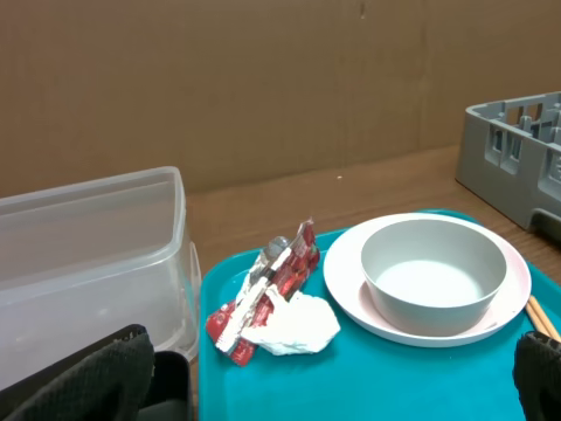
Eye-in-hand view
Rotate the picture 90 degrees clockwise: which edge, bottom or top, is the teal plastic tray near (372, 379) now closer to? Bottom.
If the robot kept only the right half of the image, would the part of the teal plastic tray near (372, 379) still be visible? Yes.
